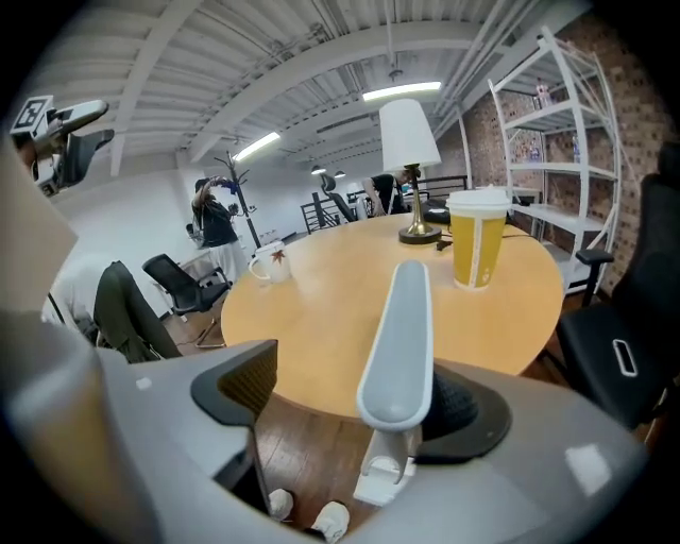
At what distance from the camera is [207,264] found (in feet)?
8.086

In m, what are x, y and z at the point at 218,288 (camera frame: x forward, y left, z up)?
(1.356, 1.221, -0.204)

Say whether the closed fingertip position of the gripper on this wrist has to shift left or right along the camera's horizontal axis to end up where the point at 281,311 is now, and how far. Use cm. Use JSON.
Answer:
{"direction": "left", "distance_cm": 9.7}

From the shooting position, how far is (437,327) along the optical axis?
0.157 m

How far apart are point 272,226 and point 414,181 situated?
16.840 ft

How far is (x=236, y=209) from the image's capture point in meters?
1.736

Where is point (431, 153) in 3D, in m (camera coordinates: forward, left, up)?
(0.296, -0.211, 0.267)

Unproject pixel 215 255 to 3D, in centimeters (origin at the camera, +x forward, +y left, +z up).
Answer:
(164.9, 153.2, 15.2)

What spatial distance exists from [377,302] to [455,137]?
4.922 metres

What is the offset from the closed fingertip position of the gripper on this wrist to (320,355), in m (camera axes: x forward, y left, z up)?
(0.058, 0.016, -0.044)

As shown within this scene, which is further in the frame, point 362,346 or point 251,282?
point 251,282

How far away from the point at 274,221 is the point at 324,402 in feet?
17.886

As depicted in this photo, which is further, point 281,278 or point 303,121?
point 303,121

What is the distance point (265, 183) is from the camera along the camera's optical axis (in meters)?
4.366

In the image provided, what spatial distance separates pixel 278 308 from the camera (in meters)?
0.273

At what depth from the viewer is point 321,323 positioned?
0.215m

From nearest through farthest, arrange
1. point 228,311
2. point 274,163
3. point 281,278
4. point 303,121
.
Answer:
1. point 228,311
2. point 281,278
3. point 303,121
4. point 274,163

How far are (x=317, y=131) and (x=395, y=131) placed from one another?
4.212 metres

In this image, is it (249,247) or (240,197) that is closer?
(240,197)

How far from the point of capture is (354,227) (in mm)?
805

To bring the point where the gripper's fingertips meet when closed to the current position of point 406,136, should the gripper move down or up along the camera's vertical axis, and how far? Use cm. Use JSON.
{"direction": "up", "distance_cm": 36.0}

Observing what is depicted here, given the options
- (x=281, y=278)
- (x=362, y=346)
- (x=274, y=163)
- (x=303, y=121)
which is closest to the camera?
(x=362, y=346)

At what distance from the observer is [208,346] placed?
4.179 feet

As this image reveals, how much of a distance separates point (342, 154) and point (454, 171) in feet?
12.083

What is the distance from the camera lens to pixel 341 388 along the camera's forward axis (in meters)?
0.124

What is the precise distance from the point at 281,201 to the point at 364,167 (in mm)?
3167

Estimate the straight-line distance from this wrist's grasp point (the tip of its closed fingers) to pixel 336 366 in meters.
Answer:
0.062
